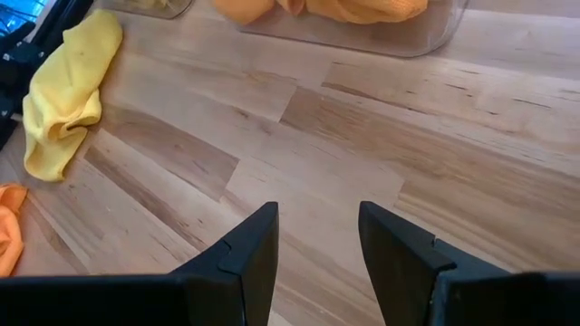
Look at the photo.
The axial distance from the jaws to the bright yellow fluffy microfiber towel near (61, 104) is 28.7cm.
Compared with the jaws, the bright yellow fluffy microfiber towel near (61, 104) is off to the left.
